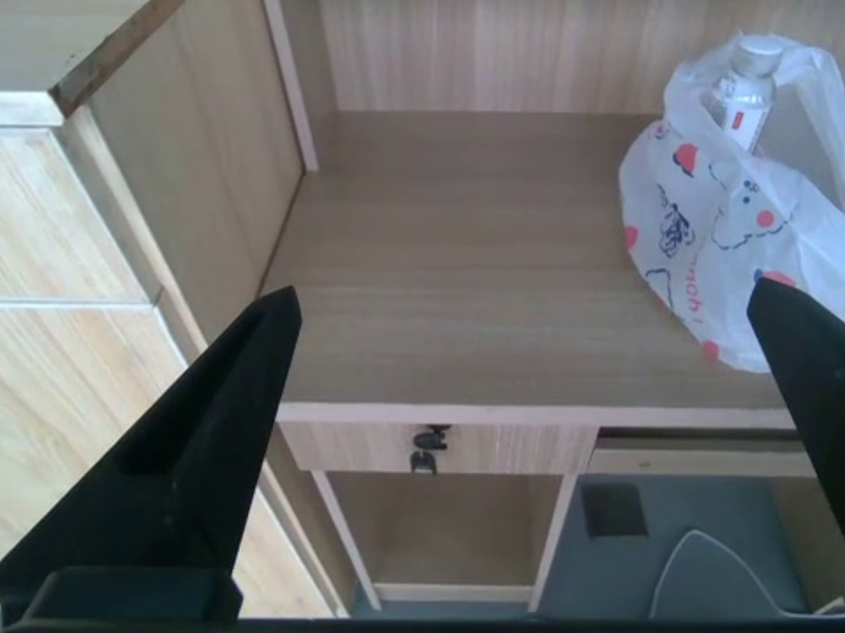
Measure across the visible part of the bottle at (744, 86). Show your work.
Physical size ~ 5.4 cm
Endpoints: (720, 76), (772, 98)
Size in the image = sqrt((772 - 720)**2 + (98 - 76)**2) = 56 px
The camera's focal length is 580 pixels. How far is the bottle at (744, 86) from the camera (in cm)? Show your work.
Distance from the camera = focal length * physical size / size in the image = 580 * 5.4 / 56 = 55.9 cm
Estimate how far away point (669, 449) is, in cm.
54.7
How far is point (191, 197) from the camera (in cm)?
40.8
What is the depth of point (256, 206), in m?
0.52
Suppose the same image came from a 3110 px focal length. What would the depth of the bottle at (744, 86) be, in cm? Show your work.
Distance from the camera = focal length * physical size / size in the image = 3110 * 5.4 / 56 = 299.9 cm
